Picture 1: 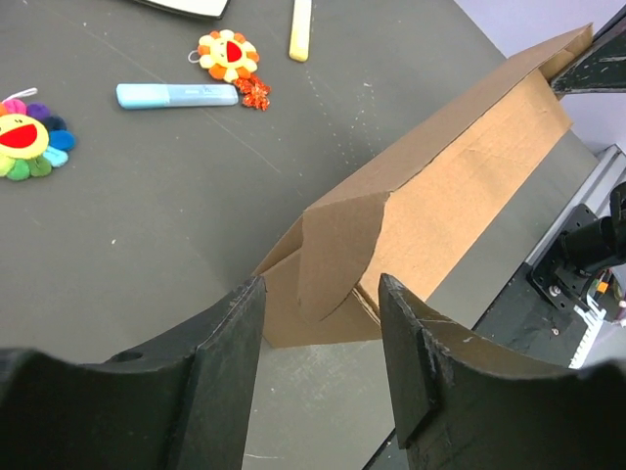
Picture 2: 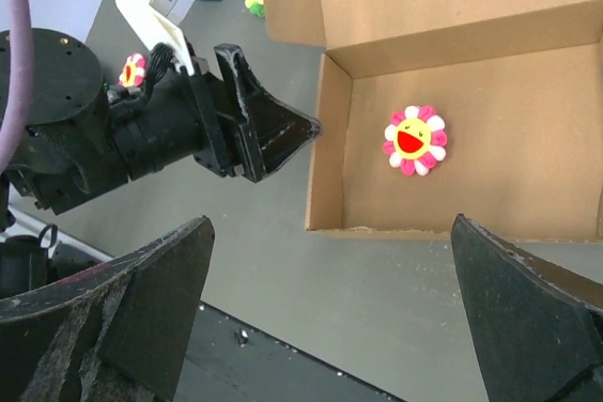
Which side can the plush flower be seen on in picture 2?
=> right
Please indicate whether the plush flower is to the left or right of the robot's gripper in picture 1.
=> left
